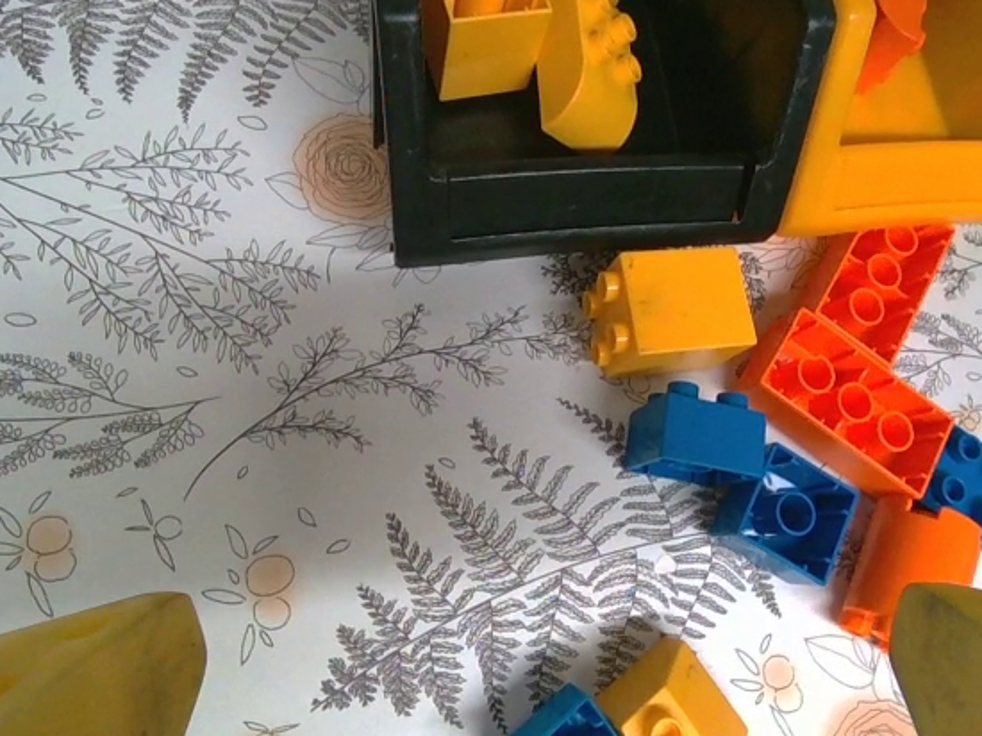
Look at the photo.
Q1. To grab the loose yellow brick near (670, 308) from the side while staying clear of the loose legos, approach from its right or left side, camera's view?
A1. Left.

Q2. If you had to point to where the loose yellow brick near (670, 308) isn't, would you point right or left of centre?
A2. Left.

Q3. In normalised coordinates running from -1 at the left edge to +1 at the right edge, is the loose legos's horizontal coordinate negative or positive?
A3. Positive.

